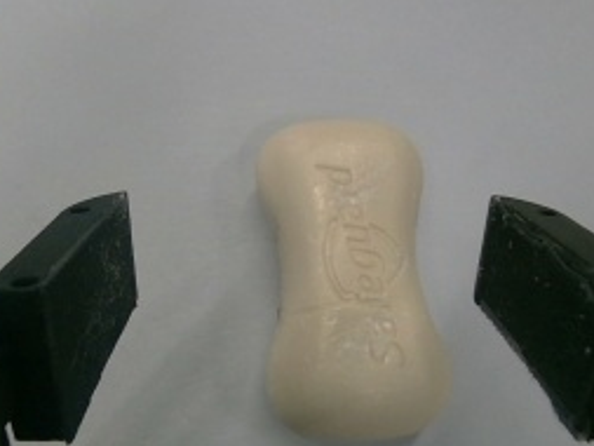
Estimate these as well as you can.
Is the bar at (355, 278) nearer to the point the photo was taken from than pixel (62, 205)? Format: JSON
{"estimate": true}
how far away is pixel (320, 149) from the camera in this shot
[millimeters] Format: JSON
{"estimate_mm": 149}
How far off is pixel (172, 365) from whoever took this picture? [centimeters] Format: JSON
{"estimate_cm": 15.6}
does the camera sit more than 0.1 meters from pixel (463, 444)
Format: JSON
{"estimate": true}
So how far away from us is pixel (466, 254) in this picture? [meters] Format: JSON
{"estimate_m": 0.177}
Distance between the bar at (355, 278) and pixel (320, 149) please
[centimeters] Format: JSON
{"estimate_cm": 3.9}
